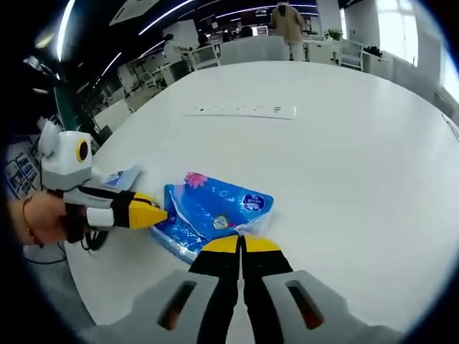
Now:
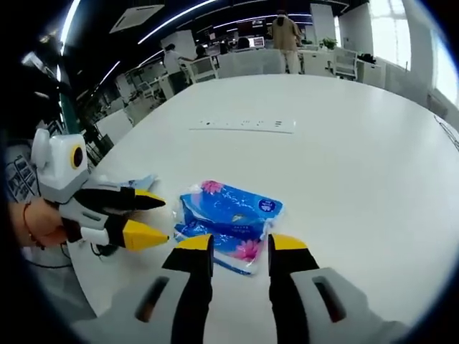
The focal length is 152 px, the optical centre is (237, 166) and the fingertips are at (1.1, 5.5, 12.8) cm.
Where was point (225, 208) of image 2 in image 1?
[207, 203]
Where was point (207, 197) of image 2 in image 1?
[190, 191]
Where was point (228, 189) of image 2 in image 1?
[212, 182]
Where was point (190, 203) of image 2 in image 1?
[173, 196]
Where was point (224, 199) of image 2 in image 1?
[207, 193]
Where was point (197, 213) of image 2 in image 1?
[178, 207]
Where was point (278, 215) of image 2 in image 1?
[268, 213]
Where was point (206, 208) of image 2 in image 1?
[186, 203]
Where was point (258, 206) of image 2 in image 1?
[243, 202]
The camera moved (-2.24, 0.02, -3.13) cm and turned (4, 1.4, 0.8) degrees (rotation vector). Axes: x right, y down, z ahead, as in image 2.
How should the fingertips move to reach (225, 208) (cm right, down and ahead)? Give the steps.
Same point in image 1: (207, 203)
Lens distortion: small
Corrected for the turn = (207, 203) rotated by (-4, -1.4, -0.8) degrees = (203, 215)
Shift in x = 203 − 225 = -22 px
Pixels from centre = 203 − 237 = -34 px
Depth = (focal length × move right − pixels from centre × move ahead) / shift = (152 × (-2.24) − (-34) × (-3.13)) / (-22) = (-340.48 − 106.42) / (-22) = -446.9 / (-22) = 20.3 cm
Right of the camera = (x − centre x) × depth / focal length = (225 − 237) × 20.3 / 152 = -1.6 cm
Down from the camera = (y − centre y) × depth / focal length = (208 − 166) × 20.3 / 152 = 5.6 cm
From the fingertips = (right, down, depth) − fingertips = (-1.6, 5.6, 20.3) − (1.1, 5.5, 12.8) = (-2.7, 0.1, 7.5) cm
Between the fingers? no
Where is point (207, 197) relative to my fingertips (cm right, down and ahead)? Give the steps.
Same point in image 1: (190, 191)
Lens distortion: small
Corrected for the turn = (190, 191) rotated by (-4, -1.4, -0.8) degrees = (186, 203)
Shift in x = 186 − 207 = -21 px
Pixels from centre = 186 − 237 = -51 px
Depth = (focal length × move right − pixels from centre × move ahead) / shift = (152 × (-2.24) − (-51) × (-3.13)) / (-21) = (-340.48 − 159.63) / (-21) = -500.11 / (-21) = 23.8 cm
Right of the camera ≈ -4.9 cm
Down from the camera ≈ 4.9 cm
From the fingertips = (right, down, depth) − fingertips = (-4.9, 4.9, 23.8) − (1.1, 5.5, 12.8) = (-6.0, -0.6, 11.0) cm
Between the fingers? no
